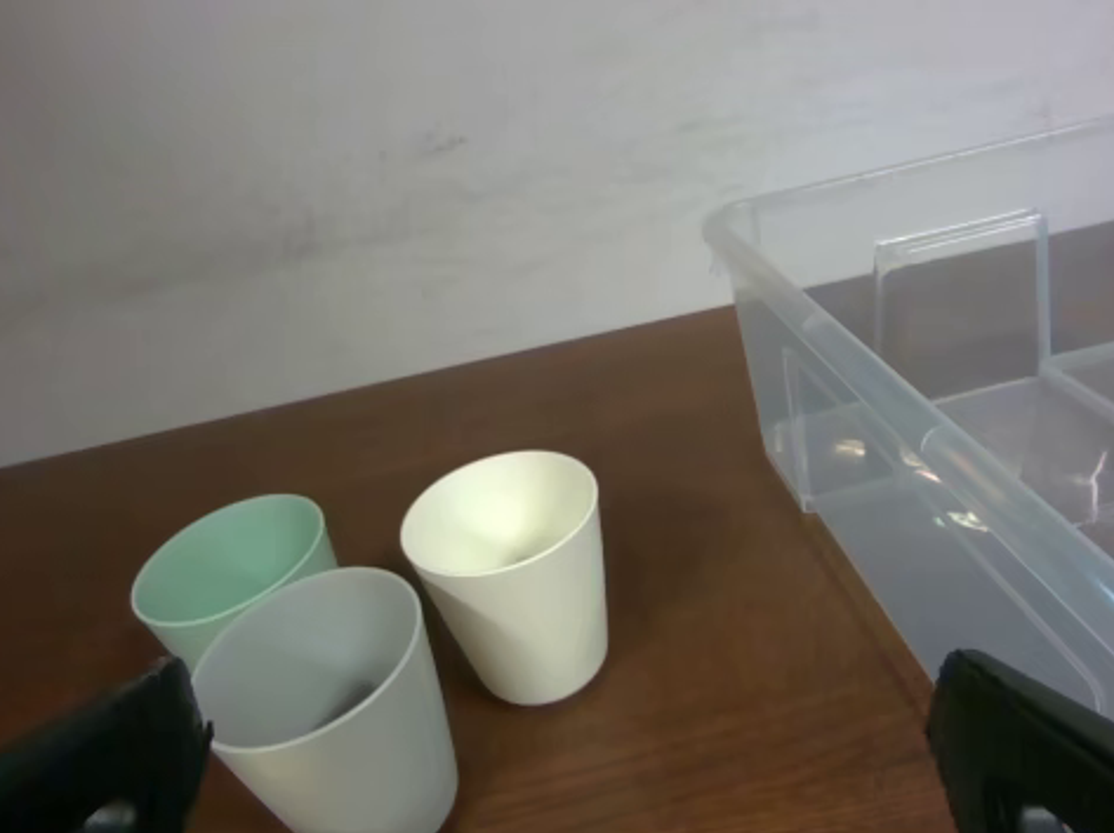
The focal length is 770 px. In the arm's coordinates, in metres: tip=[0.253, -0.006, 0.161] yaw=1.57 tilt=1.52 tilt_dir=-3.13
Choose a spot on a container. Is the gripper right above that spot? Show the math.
Container: pixel (1030, 304)
Spot straight below the gripper: below the image
Error right in the image ≈ 0.229 m
Error up in the image ≈ 0.325 m
Image right, in the arm's axes = (cos(yaw), sin(yaw)) = (cos(1.57), sin(1.57)) = (0.001, 1.000)
Image up, in the arm's axes = (-sin(yaw), cos(yaw)) = (-1.000, 0.001)
Move = error right × image right + error up × image up = 0.229 × (0.001, 1.000) + 0.325 × (-1.000, 0.001) = (-0.325, 0.229) m
Target = tip + move = (0.253, -0.006) + (-0.325, 0.229) = (-0.072, 0.223) m
Distance to move = √((-0.325)² + 0.229²) = 0.398 m
Lined up (within 0.02 m)? 0.398 ≥ 0.02, so no
